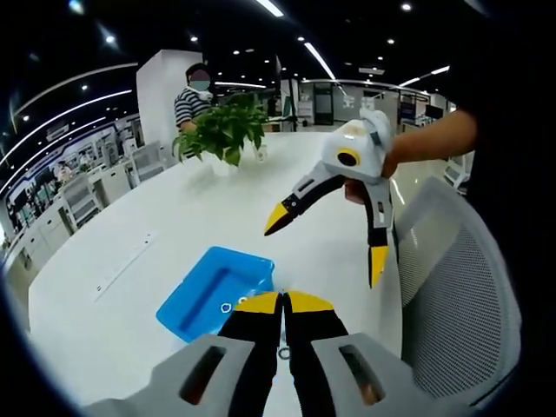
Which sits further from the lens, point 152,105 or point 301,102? point 301,102
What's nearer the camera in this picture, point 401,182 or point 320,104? point 401,182
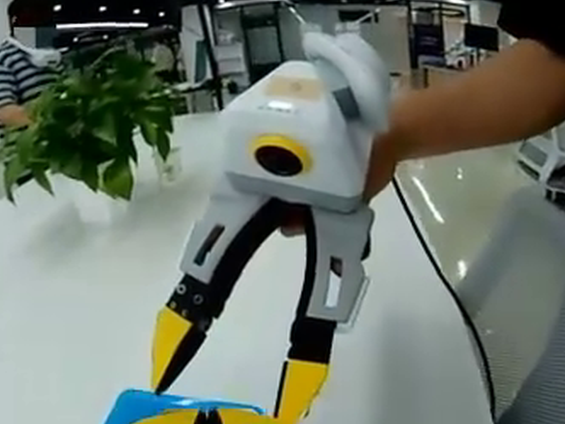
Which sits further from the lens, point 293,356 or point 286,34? point 286,34
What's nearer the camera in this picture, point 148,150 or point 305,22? point 148,150
